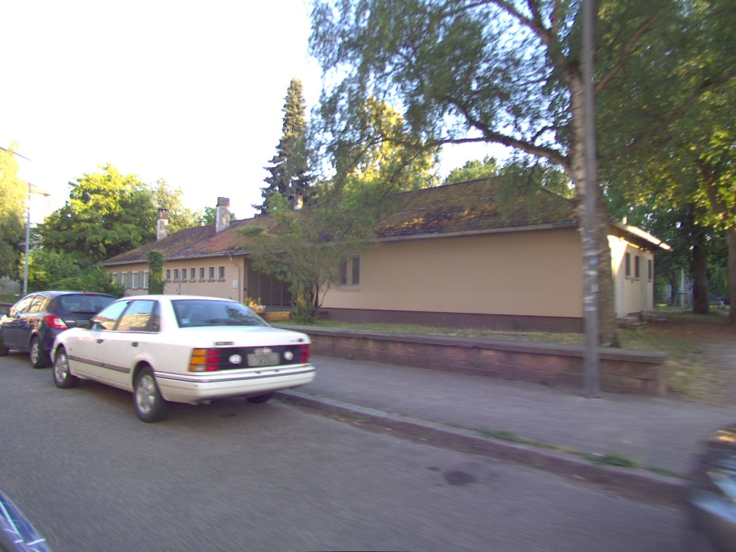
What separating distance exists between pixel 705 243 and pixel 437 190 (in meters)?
14.1

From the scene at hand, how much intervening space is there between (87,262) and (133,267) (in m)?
9.39

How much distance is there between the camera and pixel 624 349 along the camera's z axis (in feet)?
21.2

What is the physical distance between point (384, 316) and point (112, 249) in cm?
3493

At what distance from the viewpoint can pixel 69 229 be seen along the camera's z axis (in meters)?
45.4

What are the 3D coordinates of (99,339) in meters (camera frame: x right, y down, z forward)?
(-3.40, 0.78, 5.77)

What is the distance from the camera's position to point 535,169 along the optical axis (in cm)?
1103

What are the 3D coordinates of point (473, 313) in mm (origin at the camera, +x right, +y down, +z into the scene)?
(3652, 1273, 15880)

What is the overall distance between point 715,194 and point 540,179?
34.0 feet

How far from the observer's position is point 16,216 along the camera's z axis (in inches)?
1530

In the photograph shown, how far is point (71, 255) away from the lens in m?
39.7

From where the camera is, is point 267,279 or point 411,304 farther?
point 267,279

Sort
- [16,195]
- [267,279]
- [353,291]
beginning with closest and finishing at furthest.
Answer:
[353,291] < [267,279] < [16,195]

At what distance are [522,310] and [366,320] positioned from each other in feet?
21.7

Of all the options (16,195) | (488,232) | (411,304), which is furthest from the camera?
(16,195)

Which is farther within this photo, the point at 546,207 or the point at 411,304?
the point at 411,304

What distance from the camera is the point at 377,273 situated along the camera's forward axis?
19008 mm

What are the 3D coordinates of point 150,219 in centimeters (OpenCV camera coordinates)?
(-2114, -539, 4436)

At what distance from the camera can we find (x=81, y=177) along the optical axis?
46423 millimetres

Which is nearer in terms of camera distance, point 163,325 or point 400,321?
point 163,325

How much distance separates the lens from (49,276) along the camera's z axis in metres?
32.1

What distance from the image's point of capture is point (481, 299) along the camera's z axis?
51.5ft

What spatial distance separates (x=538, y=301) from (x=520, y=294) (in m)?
0.63
